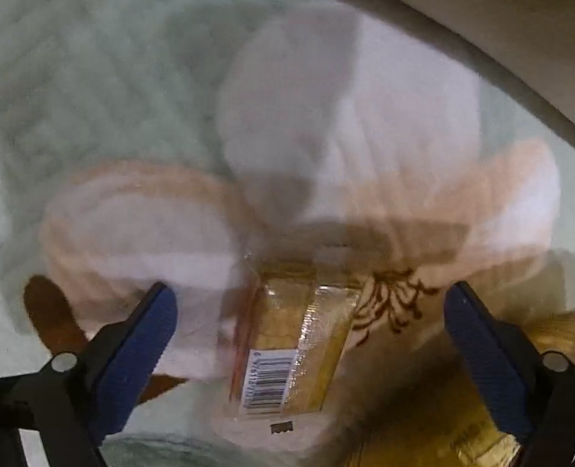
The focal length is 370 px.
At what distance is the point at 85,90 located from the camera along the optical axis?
0.07 m

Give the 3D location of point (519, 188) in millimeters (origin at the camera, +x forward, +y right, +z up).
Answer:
(125, 93, 16)

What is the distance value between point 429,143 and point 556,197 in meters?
0.10

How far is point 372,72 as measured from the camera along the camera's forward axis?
83 mm

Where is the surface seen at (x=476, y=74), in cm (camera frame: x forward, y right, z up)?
(9.2, 5.7, 4.6)

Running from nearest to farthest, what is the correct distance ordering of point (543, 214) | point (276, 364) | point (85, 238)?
point (85, 238) → point (276, 364) → point (543, 214)

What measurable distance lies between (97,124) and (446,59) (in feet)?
0.30

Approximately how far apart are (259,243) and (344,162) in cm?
3.4

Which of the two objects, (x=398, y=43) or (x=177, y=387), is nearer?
(x=398, y=43)

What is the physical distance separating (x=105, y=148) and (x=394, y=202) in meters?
0.09

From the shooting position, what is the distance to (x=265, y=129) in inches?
3.44

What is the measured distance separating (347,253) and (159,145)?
6.8 centimetres

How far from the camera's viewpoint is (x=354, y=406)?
162 millimetres

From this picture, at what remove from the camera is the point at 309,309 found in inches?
4.50

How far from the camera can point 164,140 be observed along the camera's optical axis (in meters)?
0.08

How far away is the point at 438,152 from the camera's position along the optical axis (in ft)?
0.34

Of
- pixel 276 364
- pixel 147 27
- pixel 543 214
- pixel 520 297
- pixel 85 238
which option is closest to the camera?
pixel 147 27

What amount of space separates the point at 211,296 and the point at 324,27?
0.08m

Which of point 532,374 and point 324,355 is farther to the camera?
point 324,355

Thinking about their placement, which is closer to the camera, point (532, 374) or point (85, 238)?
point (532, 374)

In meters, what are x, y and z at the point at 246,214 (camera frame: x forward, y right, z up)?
(0.102, -0.012, 0.005)

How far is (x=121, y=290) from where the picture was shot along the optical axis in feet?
0.34

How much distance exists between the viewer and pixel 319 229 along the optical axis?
111 millimetres
